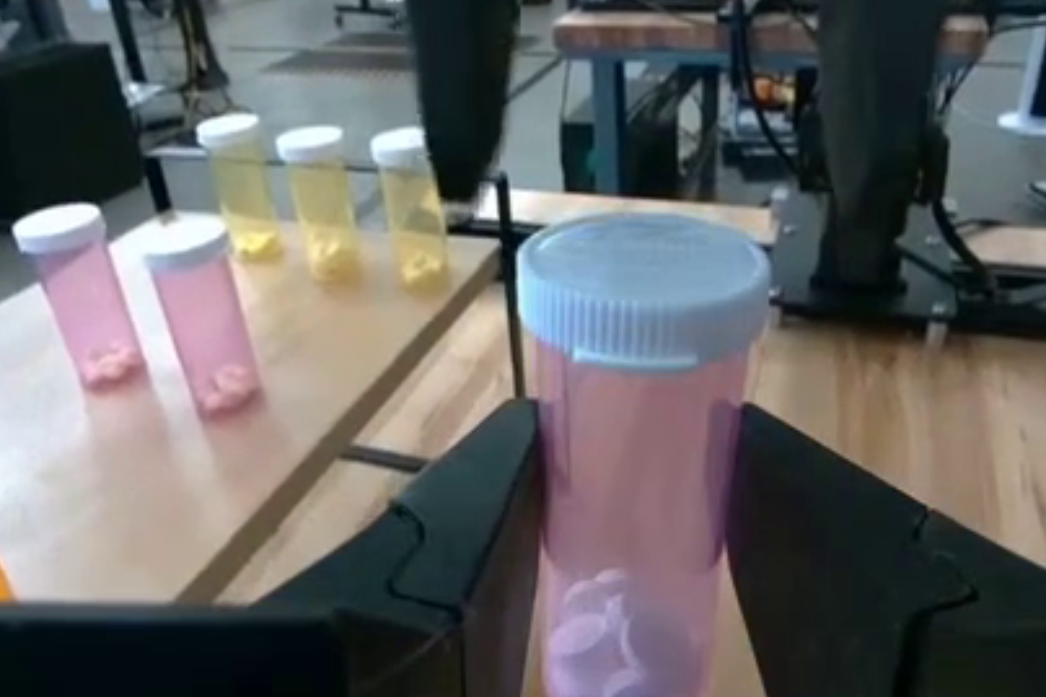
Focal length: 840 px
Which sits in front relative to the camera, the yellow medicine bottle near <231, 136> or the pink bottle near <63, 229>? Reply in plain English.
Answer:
The pink bottle is closest.
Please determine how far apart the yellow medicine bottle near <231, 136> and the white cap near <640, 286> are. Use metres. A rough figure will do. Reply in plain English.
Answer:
I'd say 0.31 metres.
